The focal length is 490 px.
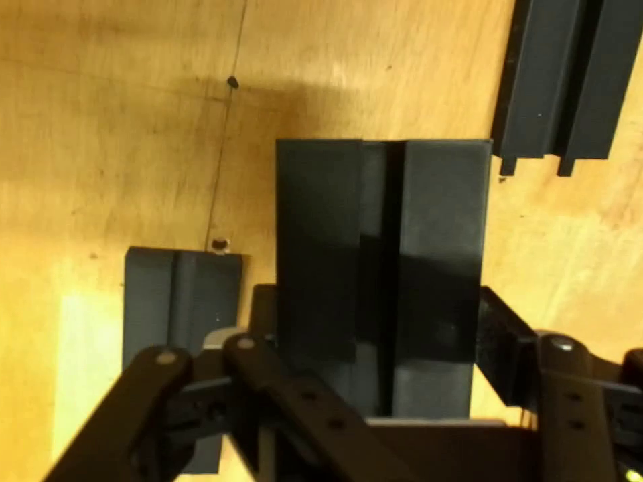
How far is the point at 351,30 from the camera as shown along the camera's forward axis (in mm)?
251

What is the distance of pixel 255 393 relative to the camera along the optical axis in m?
0.10

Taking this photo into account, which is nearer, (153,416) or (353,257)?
(153,416)

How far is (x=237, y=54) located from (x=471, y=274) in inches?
6.47

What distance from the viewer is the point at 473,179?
5.70 inches

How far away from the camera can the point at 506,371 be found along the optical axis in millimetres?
138

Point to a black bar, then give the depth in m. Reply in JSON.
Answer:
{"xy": [380, 262], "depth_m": 0.155}

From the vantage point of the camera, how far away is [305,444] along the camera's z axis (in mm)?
83

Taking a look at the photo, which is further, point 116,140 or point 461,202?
point 116,140

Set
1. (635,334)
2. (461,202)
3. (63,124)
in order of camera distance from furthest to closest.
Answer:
(635,334), (63,124), (461,202)

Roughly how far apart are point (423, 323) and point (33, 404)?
0.866ft

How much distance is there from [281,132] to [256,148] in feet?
0.05

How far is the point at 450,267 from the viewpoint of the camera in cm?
14.9

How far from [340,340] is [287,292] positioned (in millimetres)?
22

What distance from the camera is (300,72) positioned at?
0.25 meters

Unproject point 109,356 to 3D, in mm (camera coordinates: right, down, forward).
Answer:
(-129, 71, 290)

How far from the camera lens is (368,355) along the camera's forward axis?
160 millimetres

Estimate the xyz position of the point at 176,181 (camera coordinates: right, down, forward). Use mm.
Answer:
(-79, -32, 260)
